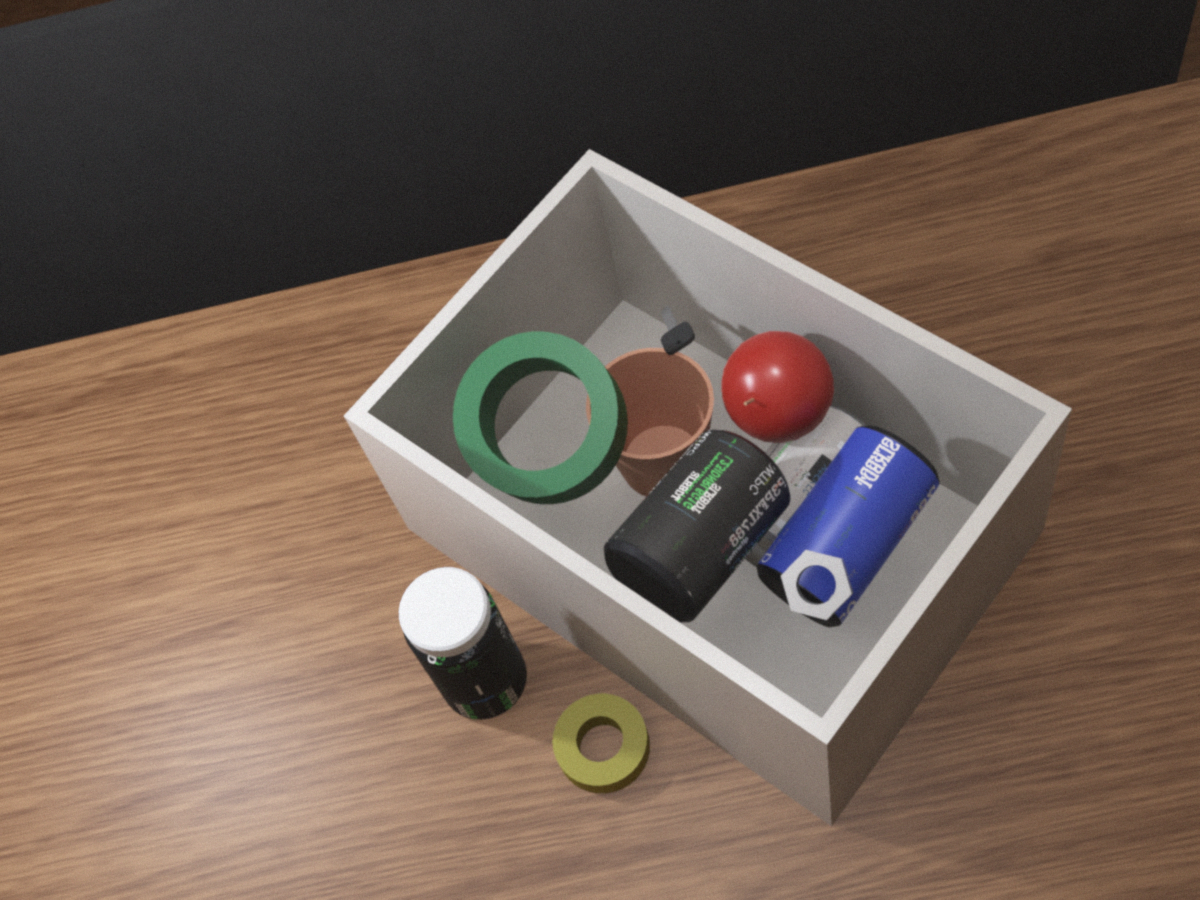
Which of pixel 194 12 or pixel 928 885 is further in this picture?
pixel 194 12

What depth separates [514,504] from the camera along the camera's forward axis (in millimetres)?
1173

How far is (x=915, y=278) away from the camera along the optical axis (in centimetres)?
122.1

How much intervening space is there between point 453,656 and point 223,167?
25.70 inches

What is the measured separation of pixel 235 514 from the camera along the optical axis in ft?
3.959

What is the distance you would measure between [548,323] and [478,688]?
0.284 m

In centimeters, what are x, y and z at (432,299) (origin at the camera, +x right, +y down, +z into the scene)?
(-13.6, -12.2, 127.7)

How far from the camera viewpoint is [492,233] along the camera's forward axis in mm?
1605

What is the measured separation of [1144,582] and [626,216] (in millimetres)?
440

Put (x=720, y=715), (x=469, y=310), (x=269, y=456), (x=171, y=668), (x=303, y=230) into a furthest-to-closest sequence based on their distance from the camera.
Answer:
(x=303, y=230) > (x=269, y=456) > (x=171, y=668) > (x=469, y=310) > (x=720, y=715)

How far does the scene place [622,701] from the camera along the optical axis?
1.069 m

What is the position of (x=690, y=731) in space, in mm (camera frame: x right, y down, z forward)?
(62, 191, 1072)

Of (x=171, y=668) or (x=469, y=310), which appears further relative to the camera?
(x=171, y=668)

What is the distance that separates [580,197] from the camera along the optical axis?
3.647 feet

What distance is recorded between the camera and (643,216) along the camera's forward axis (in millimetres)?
1110

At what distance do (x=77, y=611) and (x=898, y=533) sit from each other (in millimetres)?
614

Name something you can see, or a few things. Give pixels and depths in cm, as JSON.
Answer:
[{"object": "can", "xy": [853, 517], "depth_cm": 100.0}]

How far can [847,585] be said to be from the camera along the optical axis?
37.97 inches
